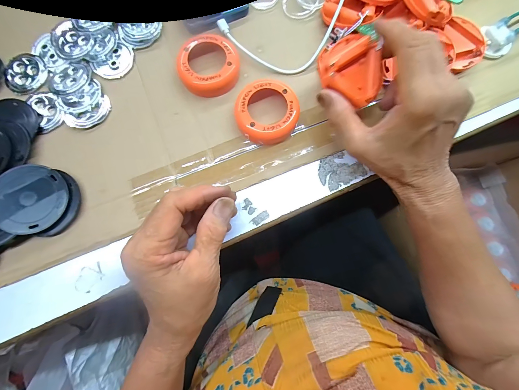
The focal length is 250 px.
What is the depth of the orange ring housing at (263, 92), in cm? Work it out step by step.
Edge pixels: (233, 112), (300, 112)
Actual size ≈ 7.0 cm
Size in pixels = 300 - 233 = 67 px
Depth = focal length × actual size / size in pixels = 250 × 7.0 / 67 = 26.1 cm
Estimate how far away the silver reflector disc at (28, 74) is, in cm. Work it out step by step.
Edge pixels: (3, 73), (48, 73)
Actual size ≈ 5.1 cm
Size in pixels = 48 - 3 = 45 px
Depth = focal length × actual size / size in pixels = 250 × 5.1 / 45 = 28.3 cm
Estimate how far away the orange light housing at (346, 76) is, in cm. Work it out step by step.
Edge pixels: (357, 33), (357, 109)
Actual size ≈ 7.4 cm
Size in pixels = 109 - 33 = 76 px
Depth = focal length × actual size / size in pixels = 250 × 7.4 / 76 = 24.3 cm
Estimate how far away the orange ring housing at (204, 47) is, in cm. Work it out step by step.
Edge pixels: (176, 65), (240, 65)
Actual size ≈ 7.1 cm
Size in pixels = 240 - 176 = 64 px
Depth = focal length × actual size / size in pixels = 250 × 7.1 / 64 = 27.7 cm
